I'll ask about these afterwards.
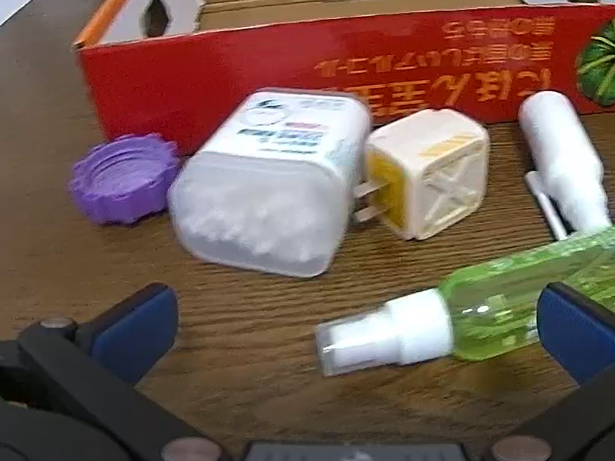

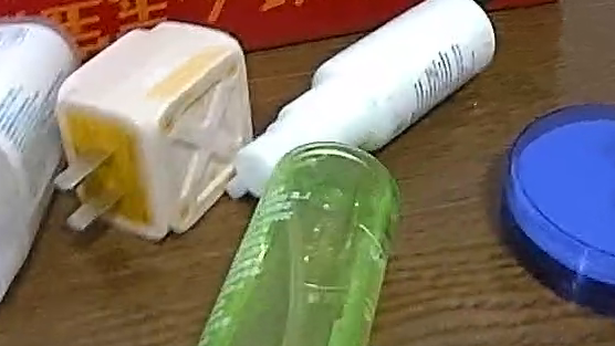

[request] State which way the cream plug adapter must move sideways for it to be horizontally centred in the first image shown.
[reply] left
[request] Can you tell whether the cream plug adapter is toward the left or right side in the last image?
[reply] left
